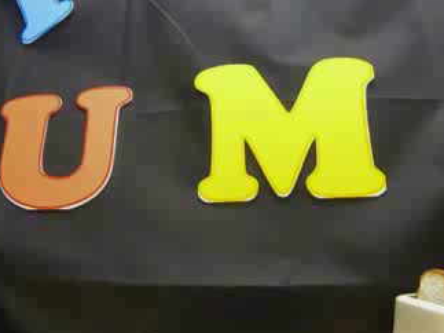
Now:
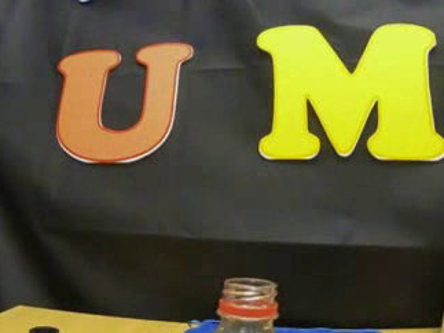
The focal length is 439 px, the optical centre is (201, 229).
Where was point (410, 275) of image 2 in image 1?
[356, 311]
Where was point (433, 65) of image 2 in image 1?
[372, 98]
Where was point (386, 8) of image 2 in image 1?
[325, 42]
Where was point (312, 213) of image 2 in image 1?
[253, 255]
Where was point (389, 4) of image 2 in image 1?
[328, 38]
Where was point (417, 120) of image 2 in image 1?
[356, 156]
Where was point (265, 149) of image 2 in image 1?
[205, 192]
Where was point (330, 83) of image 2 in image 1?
[268, 122]
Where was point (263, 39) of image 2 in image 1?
[201, 79]
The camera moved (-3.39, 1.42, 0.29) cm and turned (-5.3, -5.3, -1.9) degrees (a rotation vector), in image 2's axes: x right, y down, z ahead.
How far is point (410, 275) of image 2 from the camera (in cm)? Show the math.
In image 1: (356, 311)
Lens distortion: too large to triangulate
Depth ~ 69.5 cm
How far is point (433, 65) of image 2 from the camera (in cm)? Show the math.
In image 1: (372, 98)
Lens distortion: too large to triangulate
Depth ~ 66.9 cm
